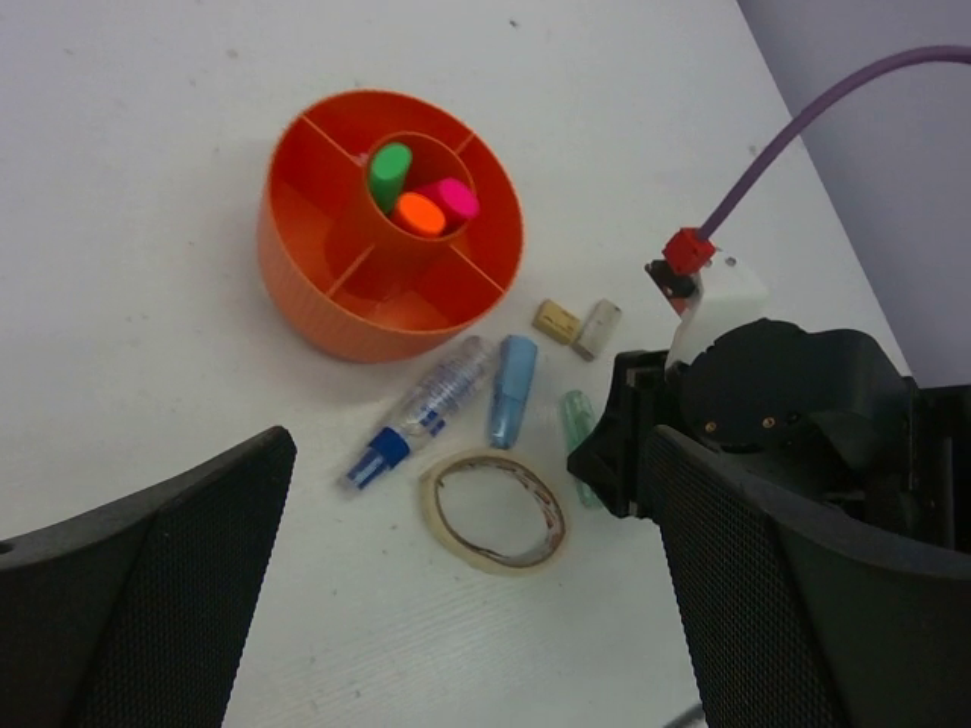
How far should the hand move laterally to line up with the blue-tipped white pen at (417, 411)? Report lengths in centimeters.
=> Probably 4.0 centimeters to the left.
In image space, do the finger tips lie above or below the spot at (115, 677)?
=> The finger tips appear above the spot at (115, 677) in the image.
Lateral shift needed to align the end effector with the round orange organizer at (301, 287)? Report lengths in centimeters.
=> Probably 9.1 centimeters to the left.
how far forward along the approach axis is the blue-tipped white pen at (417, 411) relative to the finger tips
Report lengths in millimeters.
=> Close to 152 millimeters.
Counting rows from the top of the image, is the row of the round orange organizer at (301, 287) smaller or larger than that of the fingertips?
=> The row number is smaller for the round orange organizer at (301, 287).
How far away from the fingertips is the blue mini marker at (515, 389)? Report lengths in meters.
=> Around 0.271 meters to the blue mini marker at (515, 389).
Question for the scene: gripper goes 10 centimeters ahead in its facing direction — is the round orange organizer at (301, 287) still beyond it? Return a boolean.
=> true
